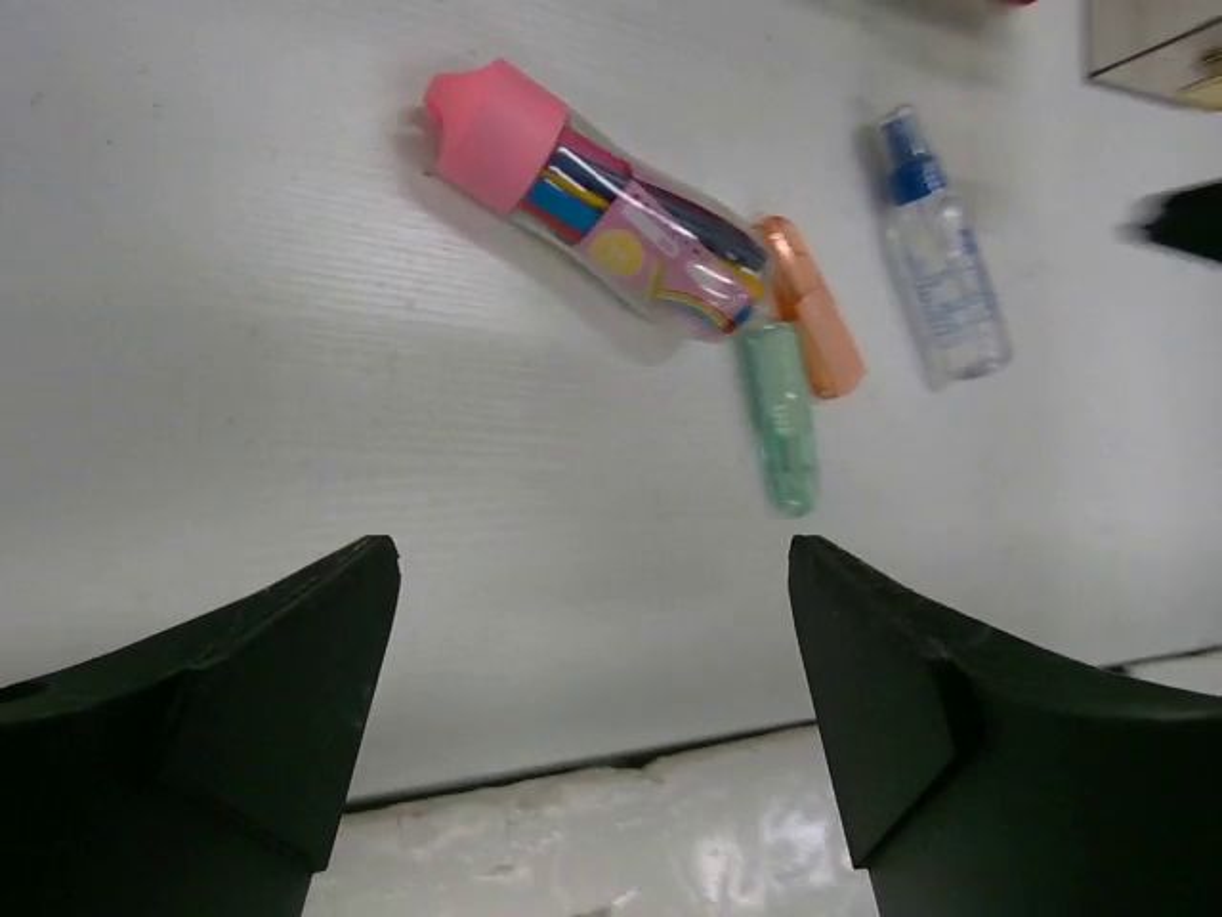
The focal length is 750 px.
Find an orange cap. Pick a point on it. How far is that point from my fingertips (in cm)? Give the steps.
Where the fingertips would meet: at (586, 550), depth ≈ 14.9 cm
Orange cap: at (804, 297), depth ≈ 32.5 cm
Forward = object depth - fingertip depth = 32.5 - 14.9 = 17.6 cm
Right of the fingertips ≈ 8.8 cm
Down from the fingertips ≈ -9.1 cm
Total distance = √(forward² + right² + down²) = √(17.6² + 8.8² + (-9.1)²) = 21.7 cm
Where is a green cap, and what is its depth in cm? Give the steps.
Pixel: (774, 367)
Opposite edges: (764, 325), (802, 514)
Size in pixels = √((802 - 764)² + (514 - 325)²) = 193 px
Physical size ≈ 8.4 cm
Depth = focal length · physical size / size in pixels = 750 · 8.4 / 193 = 32.6 cm
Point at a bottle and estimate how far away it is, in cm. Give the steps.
Pixel: (940, 268)
Opposite edges: (886, 116), (976, 376)
Size in pixels = √((976 - 886)² + (376 - 116)²) = 275 px
Physical size ≈ 13.0 cm
Depth = focal length · physical size / size in pixels = 750 · 13.0 / 275 = 35.5 cm
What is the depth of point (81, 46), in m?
0.21
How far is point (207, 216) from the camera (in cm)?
22.8
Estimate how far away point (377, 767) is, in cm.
25.4
